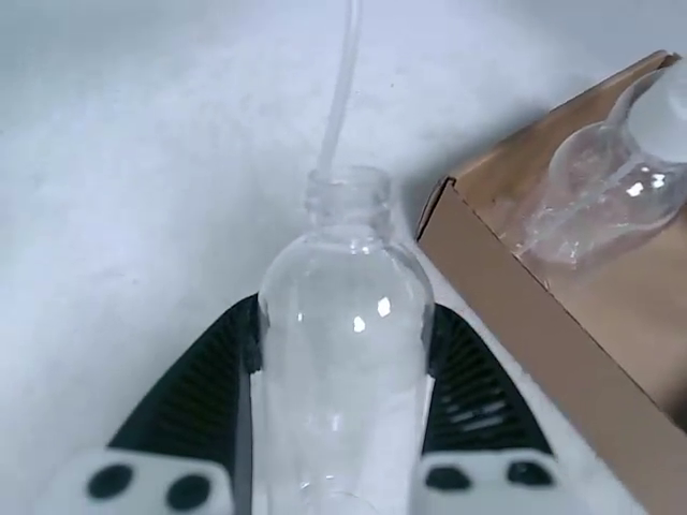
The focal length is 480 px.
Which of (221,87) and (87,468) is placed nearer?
(87,468)

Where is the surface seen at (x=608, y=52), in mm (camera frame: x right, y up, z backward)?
(179, 146, -343)

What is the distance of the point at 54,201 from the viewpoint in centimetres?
23.8

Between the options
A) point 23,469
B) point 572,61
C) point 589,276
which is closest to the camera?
point 23,469

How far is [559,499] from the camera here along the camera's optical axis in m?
0.072

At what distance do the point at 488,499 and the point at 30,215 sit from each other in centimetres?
24.5

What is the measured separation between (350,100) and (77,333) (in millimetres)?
193

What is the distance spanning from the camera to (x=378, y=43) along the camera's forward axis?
1.055 feet

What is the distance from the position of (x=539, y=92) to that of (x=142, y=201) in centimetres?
24.9

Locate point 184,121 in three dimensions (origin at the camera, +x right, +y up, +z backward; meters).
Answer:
(-0.096, 0.076, -0.272)

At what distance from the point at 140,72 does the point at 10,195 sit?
0.102 meters

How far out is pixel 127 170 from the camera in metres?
0.252

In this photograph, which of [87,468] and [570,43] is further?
[570,43]

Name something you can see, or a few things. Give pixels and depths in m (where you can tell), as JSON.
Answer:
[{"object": "clear bottle", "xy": [344, 366]}, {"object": "thin tube", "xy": [341, 97], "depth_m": 0.294}]

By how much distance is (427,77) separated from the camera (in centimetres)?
31.0

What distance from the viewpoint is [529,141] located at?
8.71 inches

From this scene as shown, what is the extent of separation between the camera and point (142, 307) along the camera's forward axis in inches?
8.55

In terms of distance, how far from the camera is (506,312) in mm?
204
